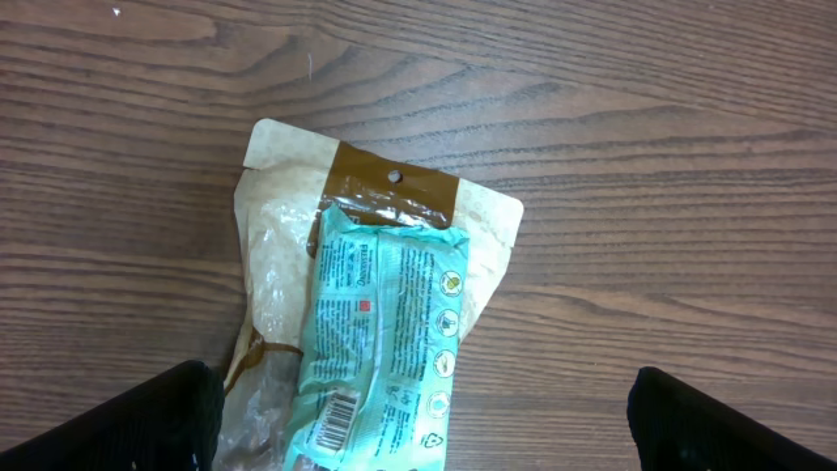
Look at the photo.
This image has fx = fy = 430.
1. camera frame (x right, y down, z forward): where is the barcode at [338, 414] relative to the fingertip point, in mm?
(-37, 49, 102)
2. vector from the fingertips to the teal packet, camera axes (x right, y down, z forward), in mm?
(-23, 54, 102)
